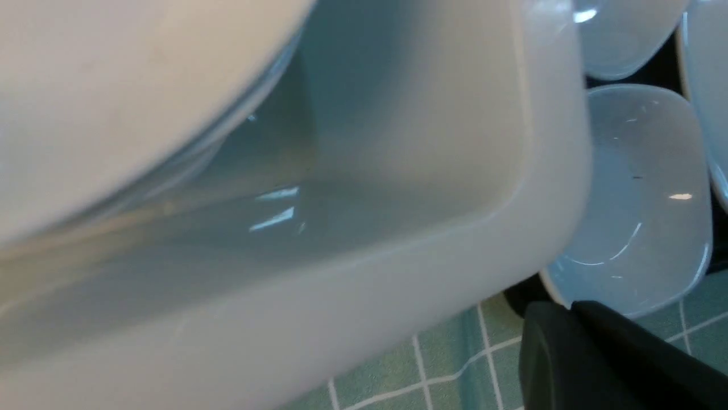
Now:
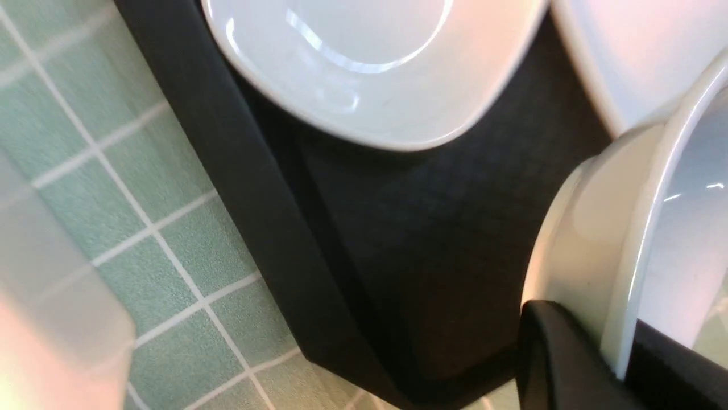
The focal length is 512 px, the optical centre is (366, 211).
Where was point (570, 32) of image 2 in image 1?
[685, 49]
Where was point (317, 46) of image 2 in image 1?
out of view
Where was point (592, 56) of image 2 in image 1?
[695, 73]
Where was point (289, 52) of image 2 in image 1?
out of view
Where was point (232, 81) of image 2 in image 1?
out of view
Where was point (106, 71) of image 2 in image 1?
out of view
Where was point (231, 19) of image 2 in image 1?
out of view
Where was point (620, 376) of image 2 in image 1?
on the gripper
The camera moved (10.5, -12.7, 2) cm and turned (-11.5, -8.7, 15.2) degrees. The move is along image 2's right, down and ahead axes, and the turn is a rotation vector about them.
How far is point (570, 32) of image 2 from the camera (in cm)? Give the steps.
Match in image 1: (685, 49)
Lens distortion: small
With the camera's turn undone = (685, 49) rotated by (11.5, 8.7, -15.2) degrees = (767, -214)
Parallax in y = -214 - 32 = -246 px
Pixels from centre = -214 - 211 = -425 px
Depth = (focal length * move down - pixels from centre * move ahead) / parallax = (512 * (-12.7) - (-425) * 2) / (-246) = (-6502.4 - (-850)) / (-246) = -5652.4 / (-246) = 23.0 cm
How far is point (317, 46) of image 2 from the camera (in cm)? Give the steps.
Match in image 1: out of view, so can't triangulate
Estimated depth ~ 20.9 cm
